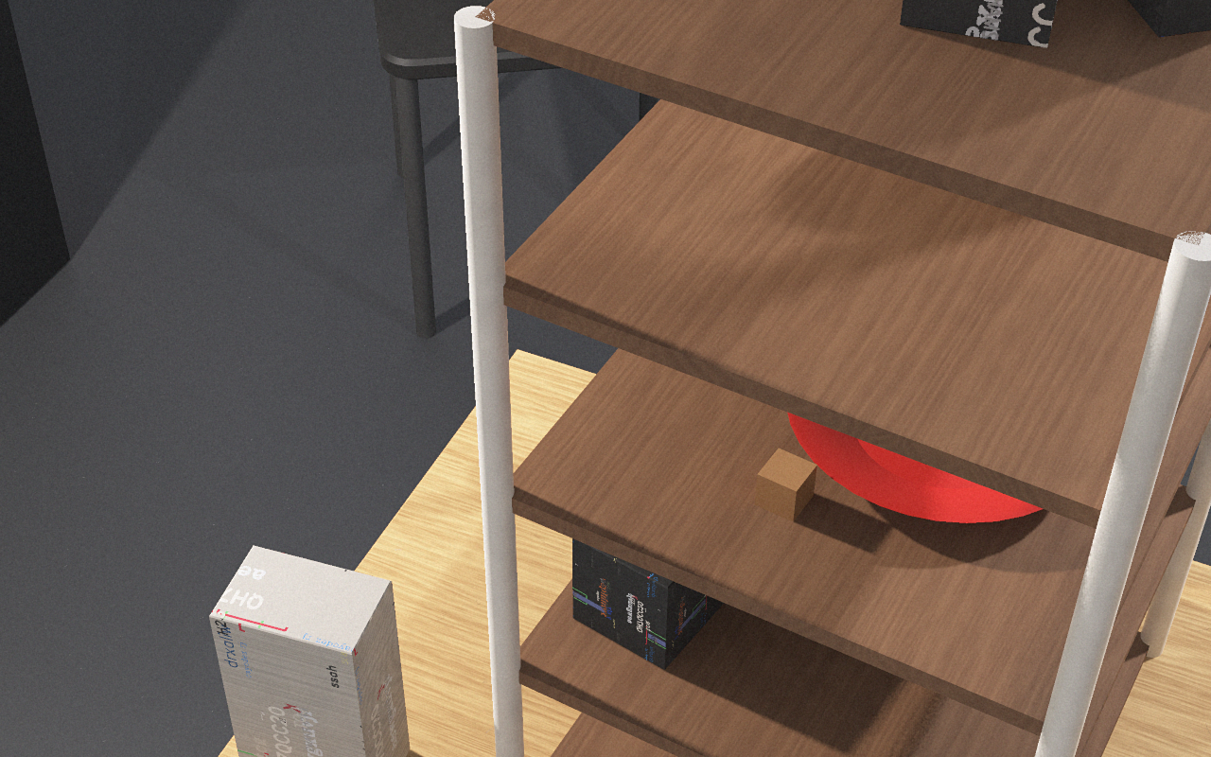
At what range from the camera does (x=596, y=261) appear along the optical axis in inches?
35.84

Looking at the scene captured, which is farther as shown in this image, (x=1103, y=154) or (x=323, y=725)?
(x=323, y=725)

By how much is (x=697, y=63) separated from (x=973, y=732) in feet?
1.549

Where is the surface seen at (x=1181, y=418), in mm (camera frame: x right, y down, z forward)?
(321, 22, 1043)

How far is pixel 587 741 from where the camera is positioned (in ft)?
4.057

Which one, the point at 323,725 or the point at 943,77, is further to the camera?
the point at 323,725

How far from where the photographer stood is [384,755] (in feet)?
3.912

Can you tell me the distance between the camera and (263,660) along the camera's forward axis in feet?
3.677

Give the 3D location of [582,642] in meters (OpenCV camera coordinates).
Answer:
(-0.014, 0.157, 1.110)

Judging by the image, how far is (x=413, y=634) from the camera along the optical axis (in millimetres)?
1317

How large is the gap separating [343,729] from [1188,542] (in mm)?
557

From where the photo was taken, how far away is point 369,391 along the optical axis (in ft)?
8.372

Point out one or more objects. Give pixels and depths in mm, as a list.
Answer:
- cube (785, 484): 972 mm

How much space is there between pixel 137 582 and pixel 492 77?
1.619 m

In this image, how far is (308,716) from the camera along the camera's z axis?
1.146m

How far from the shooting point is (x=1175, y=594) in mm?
1260

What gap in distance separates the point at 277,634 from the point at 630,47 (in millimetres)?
473

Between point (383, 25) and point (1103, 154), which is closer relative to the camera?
point (1103, 154)
